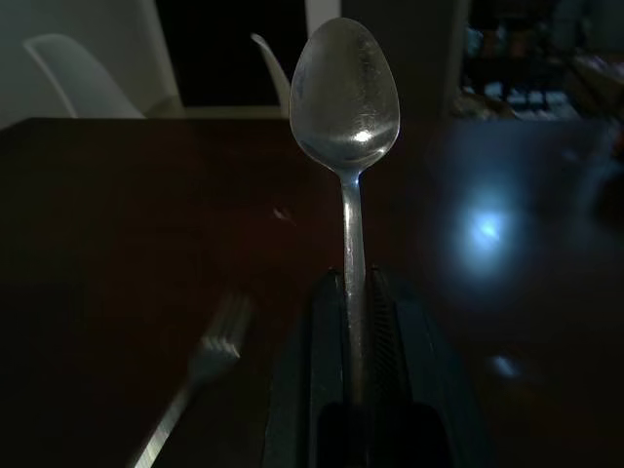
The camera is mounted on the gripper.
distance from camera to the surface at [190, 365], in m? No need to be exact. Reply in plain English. Maybe 0.26 m.
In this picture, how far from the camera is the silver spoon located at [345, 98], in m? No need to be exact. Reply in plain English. Somewhere near 0.14 m.
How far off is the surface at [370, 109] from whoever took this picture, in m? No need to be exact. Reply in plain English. It's about 0.14 m away.
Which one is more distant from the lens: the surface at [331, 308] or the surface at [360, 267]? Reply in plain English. The surface at [360, 267] is the farther one.
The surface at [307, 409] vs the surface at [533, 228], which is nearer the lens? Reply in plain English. It looks like the surface at [307, 409] is nearer.
